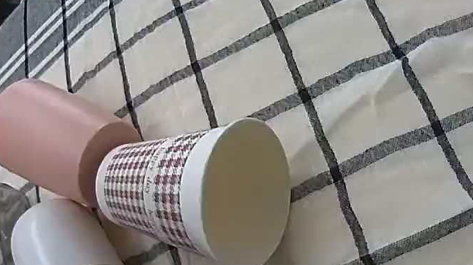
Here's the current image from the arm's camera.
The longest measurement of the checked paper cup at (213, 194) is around 10 cm.
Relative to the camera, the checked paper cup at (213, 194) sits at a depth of 19 cm.
